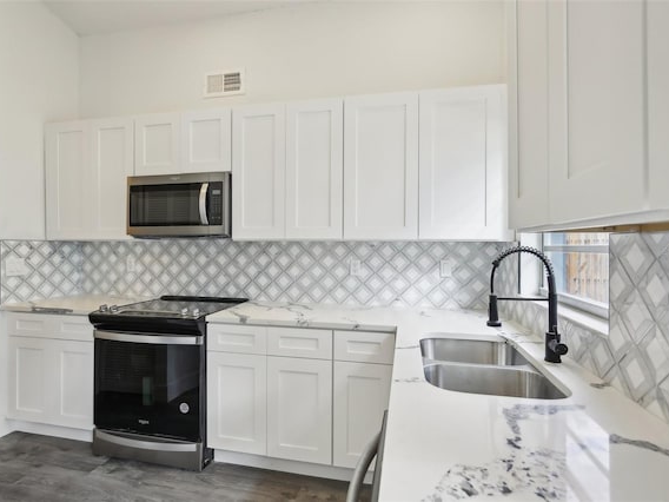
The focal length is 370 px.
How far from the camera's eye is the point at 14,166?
255 cm

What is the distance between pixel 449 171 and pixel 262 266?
1.47 meters

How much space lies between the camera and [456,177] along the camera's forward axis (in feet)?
7.03

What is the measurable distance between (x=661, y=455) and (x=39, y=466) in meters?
2.93

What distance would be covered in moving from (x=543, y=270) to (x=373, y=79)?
1.68 m

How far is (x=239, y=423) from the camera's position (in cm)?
213

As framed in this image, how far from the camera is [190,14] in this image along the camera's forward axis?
2804mm

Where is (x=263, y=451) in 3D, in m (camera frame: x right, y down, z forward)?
(-0.41, 1.16, 2.11)

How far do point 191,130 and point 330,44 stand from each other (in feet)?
3.85

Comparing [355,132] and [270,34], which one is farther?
[270,34]

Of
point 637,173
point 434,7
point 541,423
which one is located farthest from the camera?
point 434,7

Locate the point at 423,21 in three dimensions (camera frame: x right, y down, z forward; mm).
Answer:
(608, -1572, 2530)

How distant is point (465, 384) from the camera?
141cm

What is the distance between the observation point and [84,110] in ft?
10.0

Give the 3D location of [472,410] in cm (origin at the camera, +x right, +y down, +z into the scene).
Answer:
(35, 41, 94)

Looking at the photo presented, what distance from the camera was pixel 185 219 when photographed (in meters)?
2.39

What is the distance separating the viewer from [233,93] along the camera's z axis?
281cm

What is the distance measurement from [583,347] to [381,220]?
1.22m

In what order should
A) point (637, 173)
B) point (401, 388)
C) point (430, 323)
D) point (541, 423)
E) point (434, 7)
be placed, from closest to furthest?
point (637, 173)
point (541, 423)
point (401, 388)
point (430, 323)
point (434, 7)

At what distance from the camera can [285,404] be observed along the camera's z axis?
81.9 inches

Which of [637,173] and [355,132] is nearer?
[637,173]

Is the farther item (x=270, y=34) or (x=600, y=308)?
(x=270, y=34)

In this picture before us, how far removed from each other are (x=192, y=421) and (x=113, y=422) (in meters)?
0.55
